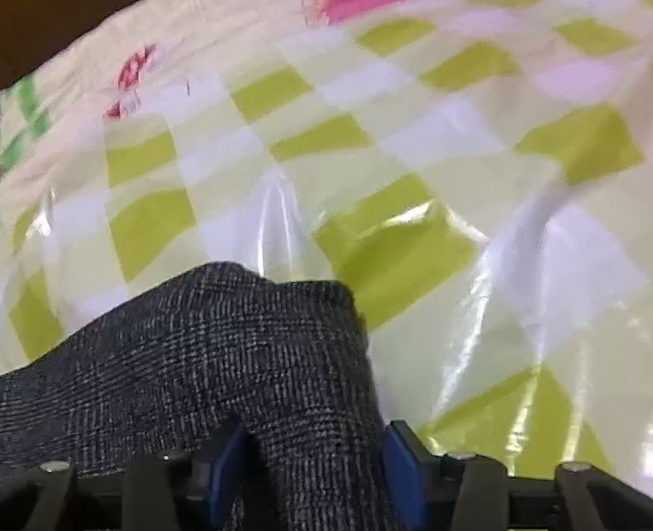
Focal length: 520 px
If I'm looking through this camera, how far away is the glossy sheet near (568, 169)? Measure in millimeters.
218 mm
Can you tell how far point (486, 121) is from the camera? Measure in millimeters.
265 mm
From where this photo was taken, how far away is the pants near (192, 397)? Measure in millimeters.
157 mm
